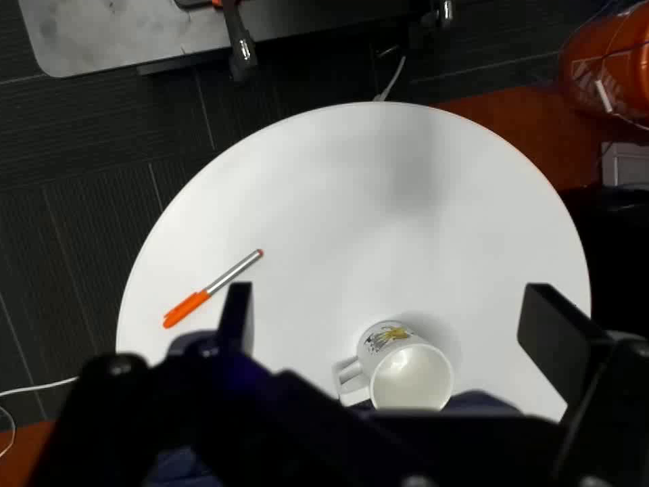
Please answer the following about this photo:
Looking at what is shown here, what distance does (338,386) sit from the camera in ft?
1.908

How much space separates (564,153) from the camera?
1380mm

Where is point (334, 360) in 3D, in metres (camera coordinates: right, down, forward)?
(0.012, 0.145, 0.618)

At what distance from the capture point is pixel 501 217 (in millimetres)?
606

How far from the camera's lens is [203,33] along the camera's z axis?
0.599 metres

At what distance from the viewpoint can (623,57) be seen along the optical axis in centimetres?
105.8

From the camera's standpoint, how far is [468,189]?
1.936 feet

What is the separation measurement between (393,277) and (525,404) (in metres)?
0.258

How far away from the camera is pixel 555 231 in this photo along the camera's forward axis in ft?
2.042

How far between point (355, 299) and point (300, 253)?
0.091 meters

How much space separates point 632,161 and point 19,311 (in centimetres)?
161.2

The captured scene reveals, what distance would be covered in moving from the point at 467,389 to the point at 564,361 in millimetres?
552

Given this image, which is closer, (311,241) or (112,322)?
(311,241)

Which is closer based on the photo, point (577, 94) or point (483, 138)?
point (483, 138)

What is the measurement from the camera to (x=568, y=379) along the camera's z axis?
13.8cm

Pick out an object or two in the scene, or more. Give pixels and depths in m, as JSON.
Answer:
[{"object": "orange-capped marker", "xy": [207, 290], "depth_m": 0.553}]

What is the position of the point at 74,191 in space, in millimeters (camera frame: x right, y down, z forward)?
(-607, -126, 1172)

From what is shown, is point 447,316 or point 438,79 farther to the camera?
point 438,79
